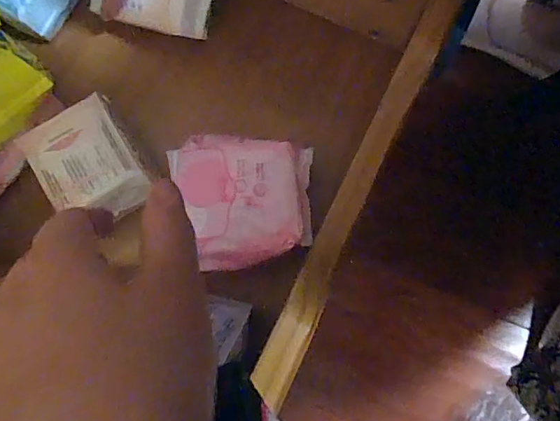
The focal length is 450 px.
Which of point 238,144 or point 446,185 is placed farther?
point 446,185

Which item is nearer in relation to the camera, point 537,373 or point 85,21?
point 537,373

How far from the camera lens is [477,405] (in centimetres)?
50.6

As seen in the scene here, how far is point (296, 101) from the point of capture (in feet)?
1.44

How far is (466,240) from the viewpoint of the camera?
0.55m

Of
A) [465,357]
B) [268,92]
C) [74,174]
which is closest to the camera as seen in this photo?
[74,174]

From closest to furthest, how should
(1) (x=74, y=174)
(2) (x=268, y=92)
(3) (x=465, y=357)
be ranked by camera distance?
(1) (x=74, y=174) < (2) (x=268, y=92) < (3) (x=465, y=357)

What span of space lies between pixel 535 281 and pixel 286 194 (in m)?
0.34

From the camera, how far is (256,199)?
36.2 centimetres

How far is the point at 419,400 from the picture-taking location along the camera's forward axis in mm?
525

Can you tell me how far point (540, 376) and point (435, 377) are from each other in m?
0.17

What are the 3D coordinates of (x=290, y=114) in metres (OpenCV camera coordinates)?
(0.011, -0.096, 0.439)

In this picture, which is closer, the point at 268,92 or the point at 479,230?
the point at 268,92

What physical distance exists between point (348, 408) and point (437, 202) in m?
0.26

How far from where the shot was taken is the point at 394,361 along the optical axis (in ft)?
1.76

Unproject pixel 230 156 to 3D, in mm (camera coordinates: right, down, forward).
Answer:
(-40, -45, 365)

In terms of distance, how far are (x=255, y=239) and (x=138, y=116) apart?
176mm

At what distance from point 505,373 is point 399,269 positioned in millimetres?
151

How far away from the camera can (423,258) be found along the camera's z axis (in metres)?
0.55

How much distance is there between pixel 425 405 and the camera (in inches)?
20.55

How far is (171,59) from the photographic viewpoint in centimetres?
44.4

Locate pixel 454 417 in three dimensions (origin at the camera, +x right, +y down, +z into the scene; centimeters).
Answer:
(18.7, 21.6, 50.9)
